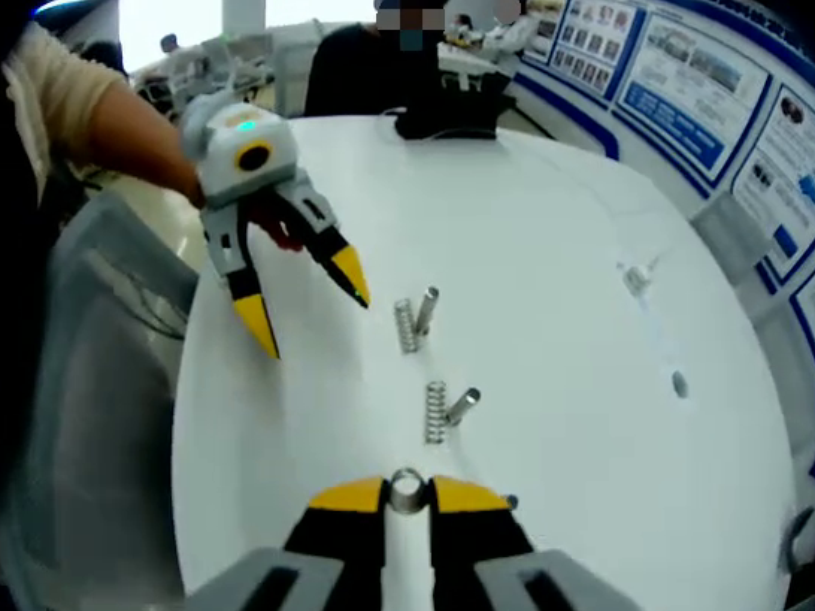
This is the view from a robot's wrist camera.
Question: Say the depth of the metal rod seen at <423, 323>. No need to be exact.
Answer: about 286 mm

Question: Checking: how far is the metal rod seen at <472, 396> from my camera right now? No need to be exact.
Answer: about 211 mm

